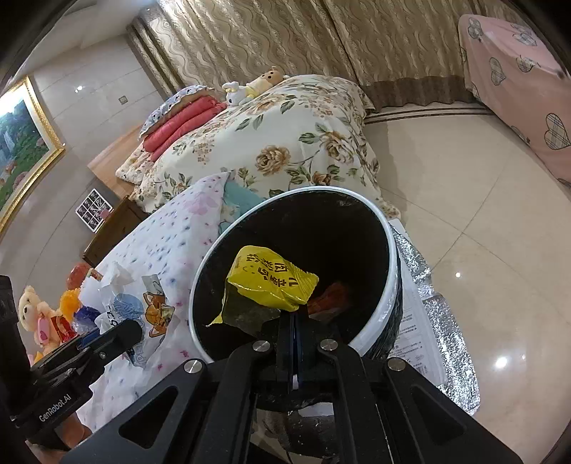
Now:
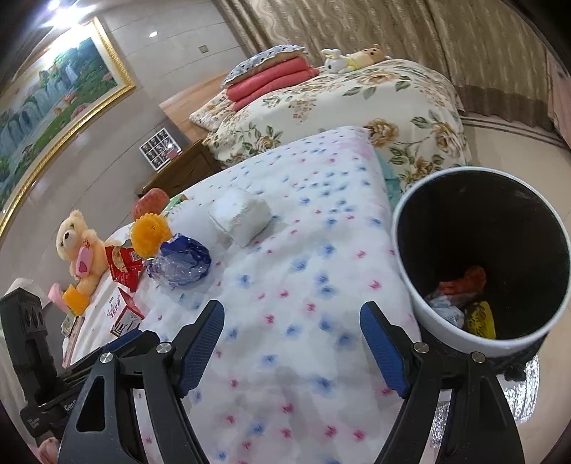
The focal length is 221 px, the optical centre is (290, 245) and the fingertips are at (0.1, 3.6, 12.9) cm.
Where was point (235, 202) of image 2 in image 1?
[109, 277]
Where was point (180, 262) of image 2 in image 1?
[86, 325]
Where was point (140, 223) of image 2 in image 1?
[63, 298]
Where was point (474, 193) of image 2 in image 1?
[304, 213]
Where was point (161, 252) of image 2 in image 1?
[74, 319]
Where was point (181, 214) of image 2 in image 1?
[85, 289]
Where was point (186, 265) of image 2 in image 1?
[90, 326]
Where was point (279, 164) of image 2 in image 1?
[151, 229]
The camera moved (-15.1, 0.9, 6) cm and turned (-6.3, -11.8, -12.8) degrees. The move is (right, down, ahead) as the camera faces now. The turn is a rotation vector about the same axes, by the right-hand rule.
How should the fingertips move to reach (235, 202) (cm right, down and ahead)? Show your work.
In image 1: (109, 277)
Lens distortion: too large to triangulate
Depth by eye ≈ 22.8 cm
Right of the camera = (x - centre x) × depth / focal length = (235 - 290) × 22.8 / 221 = -5.7 cm
Down from the camera = (y - centre y) × depth / focal length = (202 - 245) × 22.8 / 221 = -4.4 cm
From the fingertips = (right, down, depth) - fingertips = (-5.7, -4.4, 22.8) - (0.1, 3.6, 12.9) = (-5.8, -8.0, 9.9) cm
Between the fingers? no
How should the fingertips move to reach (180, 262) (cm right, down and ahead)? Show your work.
In image 1: (86, 325)
Lens distortion: too large to triangulate
Depth by eye ≈ 19.3 cm
Right of the camera ≈ -10.6 cm
Down from the camera ≈ 1.7 cm
From the fingertips = (right, down, depth) - fingertips = (-10.6, 1.7, 19.3) - (0.1, 3.6, 12.9) = (-10.7, -1.9, 6.4) cm
Between the fingers? no
